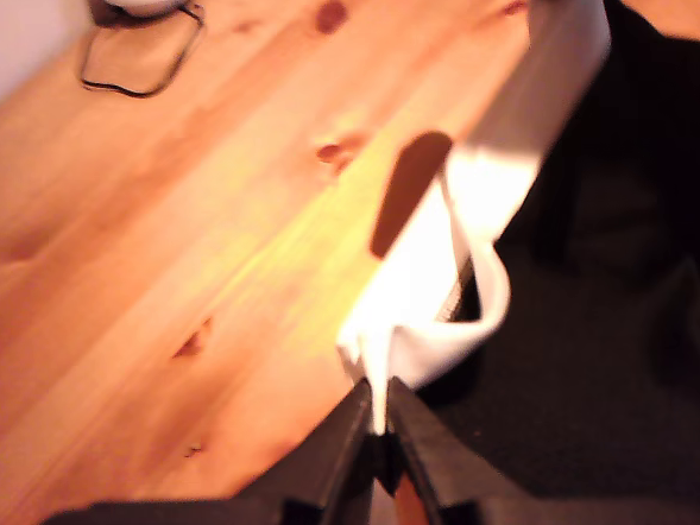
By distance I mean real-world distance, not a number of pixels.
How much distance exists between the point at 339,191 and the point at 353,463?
246 mm

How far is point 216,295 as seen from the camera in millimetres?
308

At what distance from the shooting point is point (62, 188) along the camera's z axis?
39.7 cm

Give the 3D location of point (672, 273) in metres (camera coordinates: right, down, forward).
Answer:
(0.147, 0.005, 0.242)

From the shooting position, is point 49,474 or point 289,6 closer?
point 49,474

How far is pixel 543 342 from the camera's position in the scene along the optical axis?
0.783 ft

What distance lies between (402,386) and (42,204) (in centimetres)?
36.1

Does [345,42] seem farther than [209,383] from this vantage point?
Yes

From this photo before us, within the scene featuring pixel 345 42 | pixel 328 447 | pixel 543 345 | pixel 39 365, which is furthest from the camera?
pixel 345 42

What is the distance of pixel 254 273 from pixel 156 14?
12.33 inches

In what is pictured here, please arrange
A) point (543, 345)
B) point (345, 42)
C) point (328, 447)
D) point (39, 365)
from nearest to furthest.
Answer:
point (328, 447) → point (543, 345) → point (39, 365) → point (345, 42)

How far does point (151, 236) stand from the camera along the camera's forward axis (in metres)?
0.347

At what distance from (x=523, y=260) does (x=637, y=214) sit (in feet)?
0.198

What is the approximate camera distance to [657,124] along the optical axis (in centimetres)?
27.4

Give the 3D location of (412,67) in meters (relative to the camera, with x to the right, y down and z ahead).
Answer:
(0.043, -0.134, 0.372)

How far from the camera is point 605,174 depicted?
0.278 metres

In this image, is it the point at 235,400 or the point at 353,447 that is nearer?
the point at 353,447

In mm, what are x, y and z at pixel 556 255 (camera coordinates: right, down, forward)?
(101, -3, 261)

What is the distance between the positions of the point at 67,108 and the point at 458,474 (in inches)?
18.48

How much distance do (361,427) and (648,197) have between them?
0.227m

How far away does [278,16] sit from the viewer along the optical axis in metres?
0.446

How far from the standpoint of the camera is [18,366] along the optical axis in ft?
1.041

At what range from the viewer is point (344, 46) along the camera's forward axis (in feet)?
1.322
